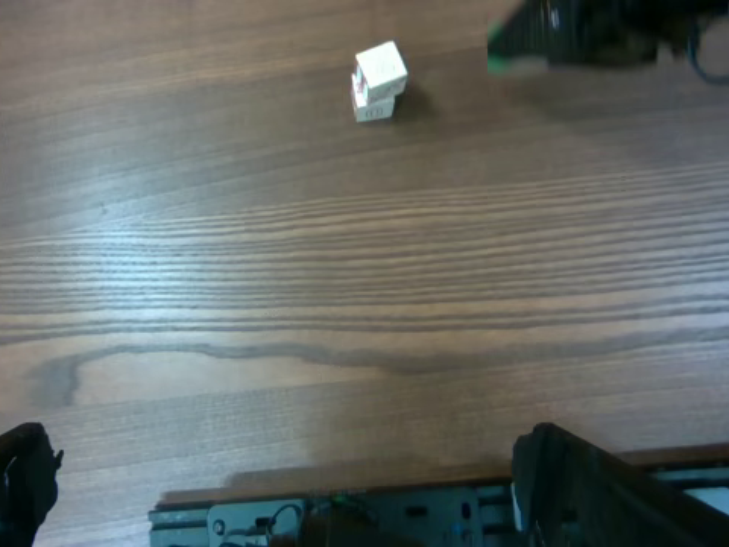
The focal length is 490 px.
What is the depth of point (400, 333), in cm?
39.6
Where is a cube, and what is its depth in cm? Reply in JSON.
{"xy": [381, 73], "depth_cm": 36.0}
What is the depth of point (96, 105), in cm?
45.1
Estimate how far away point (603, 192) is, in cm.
39.2
